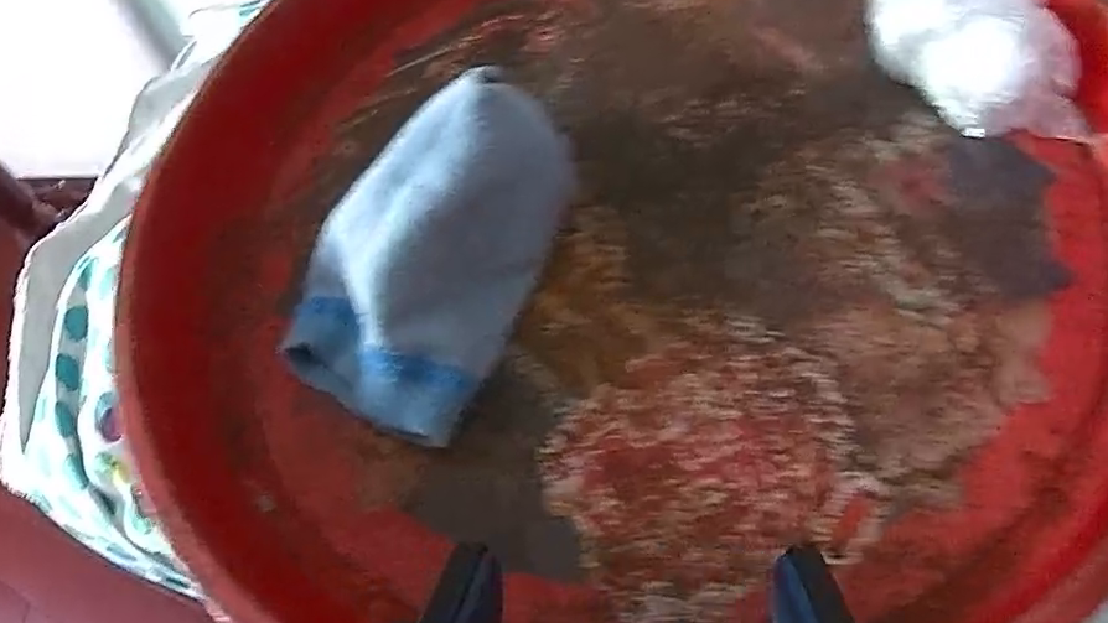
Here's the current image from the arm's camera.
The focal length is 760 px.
In real life, the blue-grey cloth at pixel x=430, y=255 is about ten centimetres long.
The blue-grey cloth at pixel x=430, y=255 lies at a distance from the red tray at pixel x=884, y=338 of about twelve centimetres.
Judging by eye, the red tray is nineteen centimetres from the camera.
The blue-grey cloth at pixel x=430, y=255 has a depth from the camera of nineteen centimetres.
